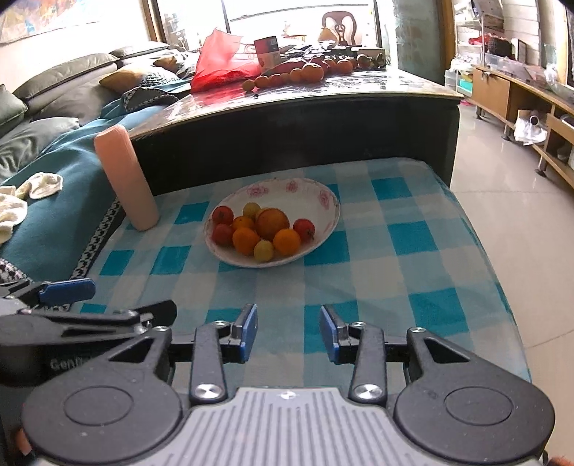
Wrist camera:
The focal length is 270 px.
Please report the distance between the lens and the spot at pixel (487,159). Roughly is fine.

1035 mm

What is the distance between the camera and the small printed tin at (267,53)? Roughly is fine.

660 mm

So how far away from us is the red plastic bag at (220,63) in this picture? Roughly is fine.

728 mm

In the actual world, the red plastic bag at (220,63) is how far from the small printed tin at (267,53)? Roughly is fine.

172 mm

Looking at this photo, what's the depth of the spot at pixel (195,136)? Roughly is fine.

442 mm

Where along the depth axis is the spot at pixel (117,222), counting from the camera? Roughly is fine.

471 mm

